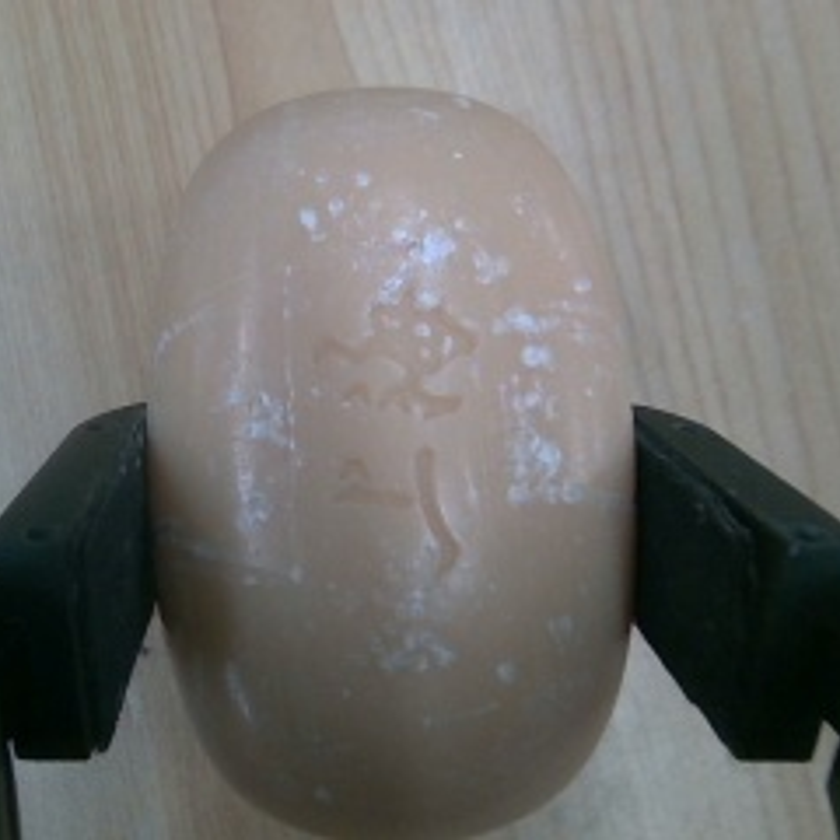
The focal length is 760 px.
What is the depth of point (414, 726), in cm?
7.5
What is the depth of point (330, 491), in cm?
7.5
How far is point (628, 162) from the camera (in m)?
0.13
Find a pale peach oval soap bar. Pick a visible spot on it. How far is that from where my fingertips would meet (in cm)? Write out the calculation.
Where the fingertips would meet: at (383, 478), depth ≈ 11.2 cm
Pale peach oval soap bar: at (393, 449), depth ≈ 7.5 cm
Forward = object depth - fingertip depth = 7.5 - 11.2 = -3.7 cm
Right of the fingertips ≈ -0.2 cm
Down from the fingertips ≈ -0.6 cm
Straight-line distance = √(forward² + right² + down²) = √((-3.7)² + (-0.2)² + (-0.6)²) = 3.8 cm
